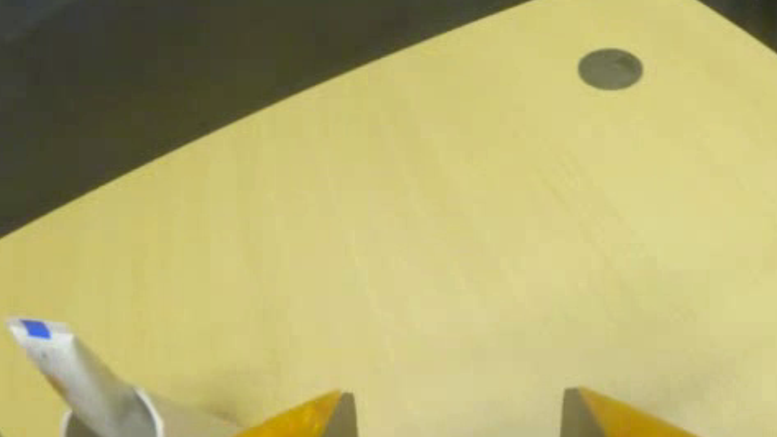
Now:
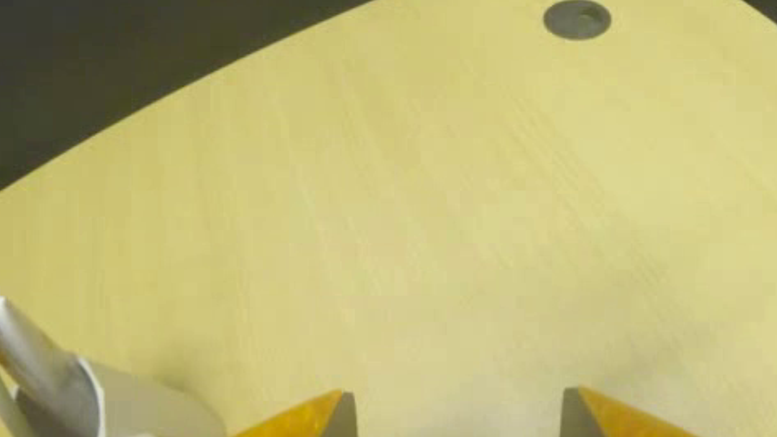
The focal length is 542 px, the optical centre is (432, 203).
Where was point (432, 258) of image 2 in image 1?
[470, 297]
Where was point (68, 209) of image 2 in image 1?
[111, 237]
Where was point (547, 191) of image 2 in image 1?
[579, 235]
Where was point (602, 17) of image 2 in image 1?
[634, 66]
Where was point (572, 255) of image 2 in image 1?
[602, 296]
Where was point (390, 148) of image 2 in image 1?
[430, 191]
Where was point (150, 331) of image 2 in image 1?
[194, 358]
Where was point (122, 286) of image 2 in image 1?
[166, 315]
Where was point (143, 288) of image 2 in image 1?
[188, 317]
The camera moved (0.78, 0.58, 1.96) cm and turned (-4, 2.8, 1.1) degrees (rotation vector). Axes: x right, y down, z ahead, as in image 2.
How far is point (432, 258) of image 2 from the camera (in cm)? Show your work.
Match in image 1: (470, 297)
Lens distortion: too large to triangulate
Depth: about 31.4 cm
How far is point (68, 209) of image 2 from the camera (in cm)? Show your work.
Match in image 1: (111, 237)
Lens distortion: too large to triangulate
Depth: about 41.9 cm
